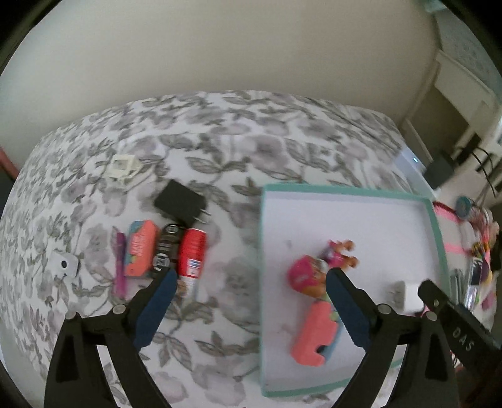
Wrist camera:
Would pulling the white clip at (122, 166) toward the coral block at (312, 336) mean dragging it to the left in the image?
no

Right or left: which direction should I push the teal-rimmed white tray at (345, 191) to close its gap with the photo's centre line?
left

